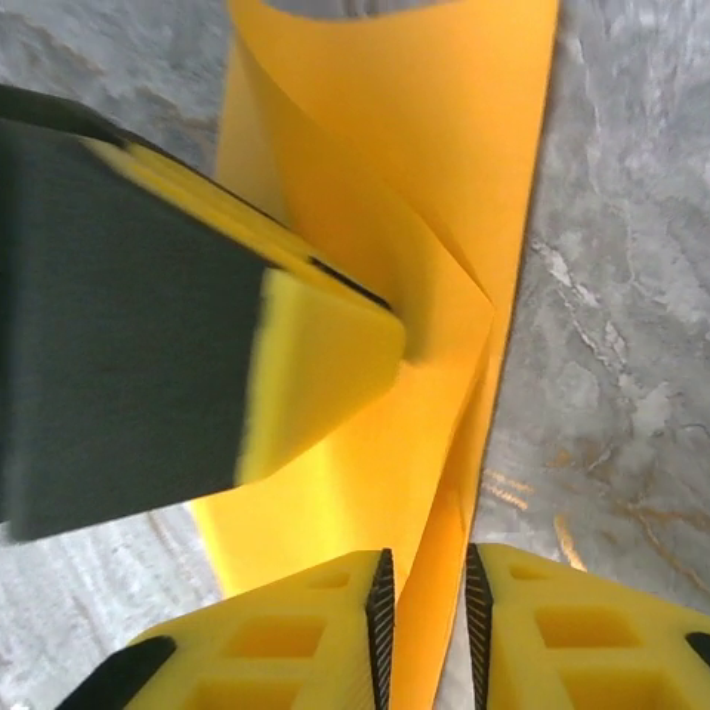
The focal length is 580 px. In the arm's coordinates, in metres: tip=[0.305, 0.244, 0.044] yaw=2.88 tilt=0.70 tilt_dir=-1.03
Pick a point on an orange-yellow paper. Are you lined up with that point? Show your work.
Orange-yellow paper: pixel (383, 132)
Spot straight below the gripper: (502, 530)
Error right in the image: about -0.024 m
Error up in the image: about 0.086 m
Image right, in the arm's axes = (cos(yaw), sin(yaw)) = (cos(2.88), sin(2.88)) = (-0.966, 0.259)
Image up, in the arm's axes = (-sin(yaw), cos(yaw)) = (-0.259, -0.966)
Move = error right * image right + error up * image up = -0.024 * (-0.966, 0.259) + 0.086 * (-0.259, -0.966) = (0.001, -0.089) m
Target = tip + move = (0.305, 0.244) + (0.001, -0.089) = (0.306, 0.155) m
Length of the move = sqrt(0.001^2 + (-0.089)^2) = 0.089 m
Lined up (within 0.02 m)? 0.089 >= 0.02, so no
